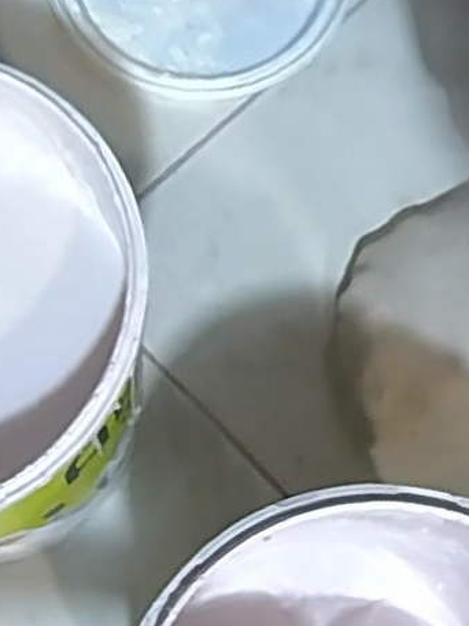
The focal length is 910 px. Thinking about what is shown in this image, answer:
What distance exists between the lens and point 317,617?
0.422 metres

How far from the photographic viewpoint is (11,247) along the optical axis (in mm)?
366

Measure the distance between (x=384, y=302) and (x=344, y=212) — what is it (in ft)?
0.253

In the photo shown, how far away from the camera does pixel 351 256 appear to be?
0.531 metres

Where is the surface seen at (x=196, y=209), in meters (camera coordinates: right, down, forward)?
(-0.022, -0.056, 0.530)

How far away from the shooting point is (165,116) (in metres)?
0.552

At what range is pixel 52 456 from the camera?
0.975ft

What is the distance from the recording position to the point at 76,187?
372mm

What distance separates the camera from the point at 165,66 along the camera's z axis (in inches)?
21.69

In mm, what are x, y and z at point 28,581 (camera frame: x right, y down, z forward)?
(-107, 138, 450)

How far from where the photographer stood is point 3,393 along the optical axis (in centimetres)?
34.9

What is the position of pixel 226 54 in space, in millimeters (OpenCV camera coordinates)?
(-6, -146, 559)

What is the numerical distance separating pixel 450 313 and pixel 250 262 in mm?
114

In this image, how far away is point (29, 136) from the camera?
1.205 feet

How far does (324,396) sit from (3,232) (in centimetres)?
20.8
